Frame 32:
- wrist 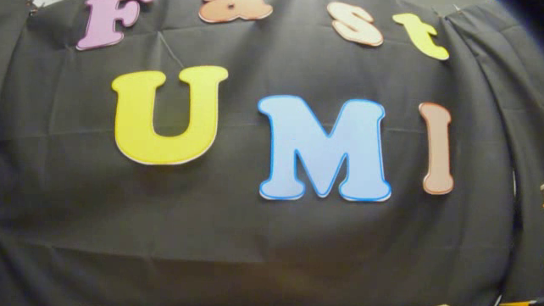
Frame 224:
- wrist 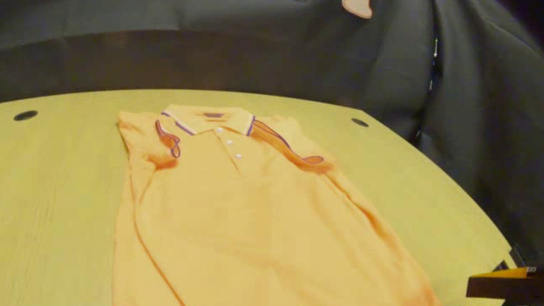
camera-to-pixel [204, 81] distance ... 74.6 cm
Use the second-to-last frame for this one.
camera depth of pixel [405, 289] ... 71.1 cm
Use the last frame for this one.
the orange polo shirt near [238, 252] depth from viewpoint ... 24.5 cm
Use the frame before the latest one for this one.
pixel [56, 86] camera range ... 73.4 cm
